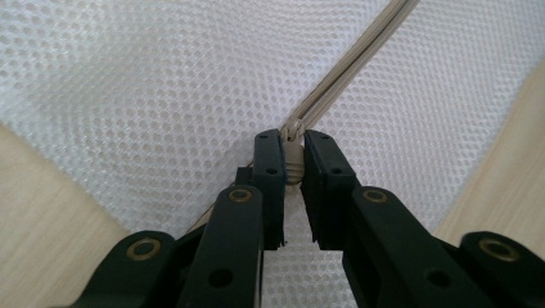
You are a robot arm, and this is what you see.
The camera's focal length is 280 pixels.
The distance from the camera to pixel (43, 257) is 4.1 inches.
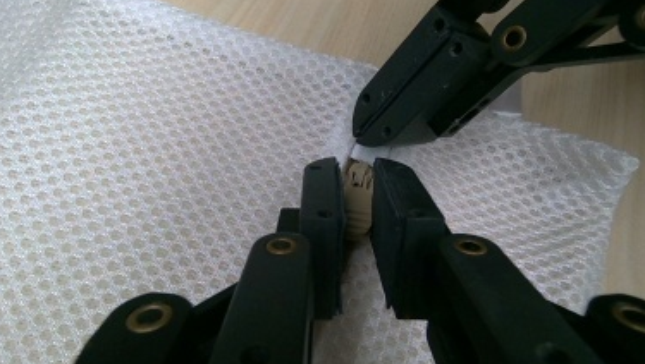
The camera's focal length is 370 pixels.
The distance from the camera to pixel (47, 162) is 4.5 inches.
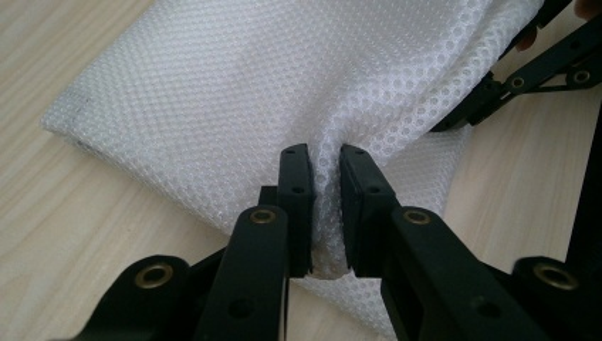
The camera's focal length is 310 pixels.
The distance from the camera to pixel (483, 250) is 6.6 inches.
